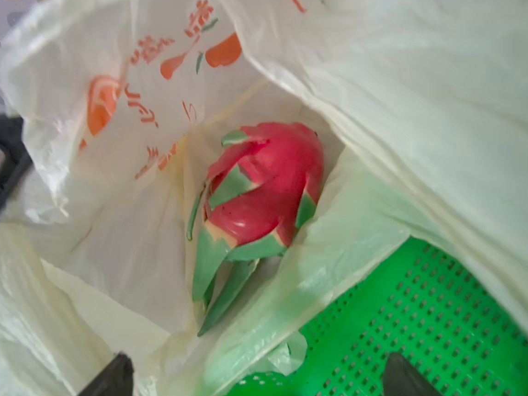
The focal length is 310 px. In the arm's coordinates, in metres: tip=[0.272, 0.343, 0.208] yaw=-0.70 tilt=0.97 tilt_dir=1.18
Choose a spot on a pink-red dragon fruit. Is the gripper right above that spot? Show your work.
Pink-red dragon fruit: at (263, 188)
Where the gripper would land: (347, 356)
Offset right in the picture: about -0.035 m
Offset up in the picture: about 0.108 m
Picture right, in the arm's axes = (cos(yaw), sin(yaw)) = (cos(-0.70), sin(-0.70)) = (0.765, -0.644)
Picture up, in the arm's axes = (-sin(yaw), cos(yaw)) = (0.644, 0.765)
Move = offset right * picture right + offset up * picture up = -0.035 * (0.765, -0.644) + 0.108 * (0.644, 0.765) = (0.043, 0.105) m
New position = tip + move = (0.272, 0.343) + (0.043, 0.105) = (0.315, 0.448) m
Distance to move = sqrt(0.043^2 + 0.105^2) = 0.113 m
Lined up (within 0.02 m)? 0.113 >= 0.02, so no
